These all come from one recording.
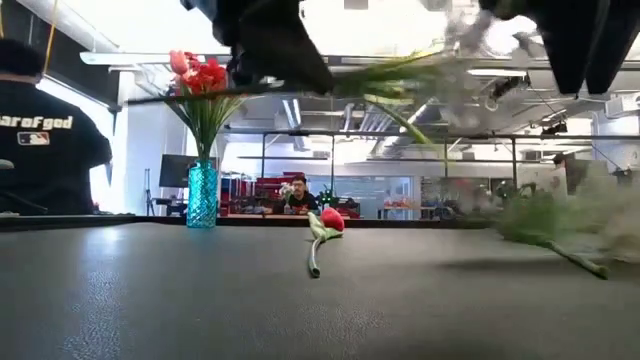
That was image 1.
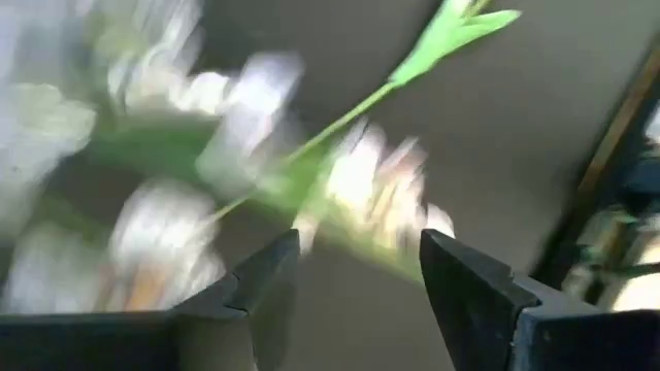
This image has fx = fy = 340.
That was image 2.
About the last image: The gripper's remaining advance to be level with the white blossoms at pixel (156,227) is 10.1 cm.
